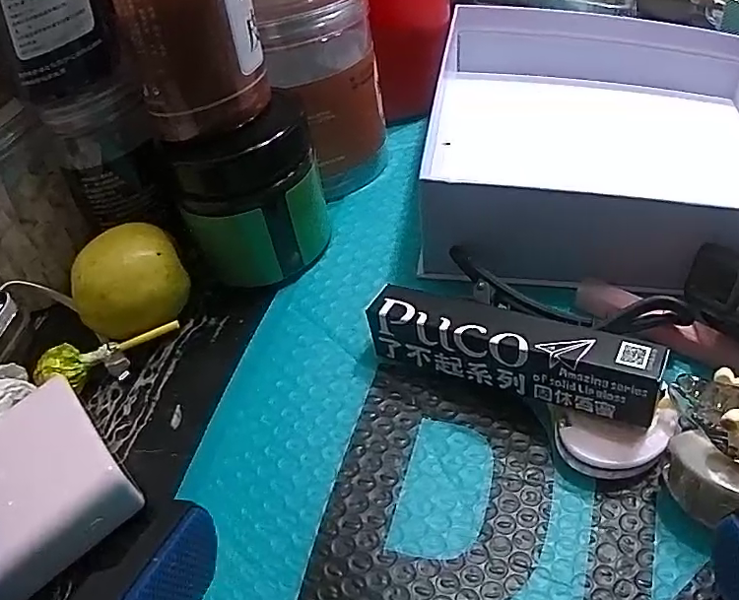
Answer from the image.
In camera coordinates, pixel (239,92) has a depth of 25.0 cm.
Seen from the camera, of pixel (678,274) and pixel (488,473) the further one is pixel (678,274).
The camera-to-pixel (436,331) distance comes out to 22.9 cm.
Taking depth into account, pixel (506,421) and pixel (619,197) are 10.3 cm apart.
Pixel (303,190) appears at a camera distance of 27.8 cm.
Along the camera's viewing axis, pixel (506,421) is 23.0 cm out.
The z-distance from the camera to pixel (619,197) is 23.3 cm.
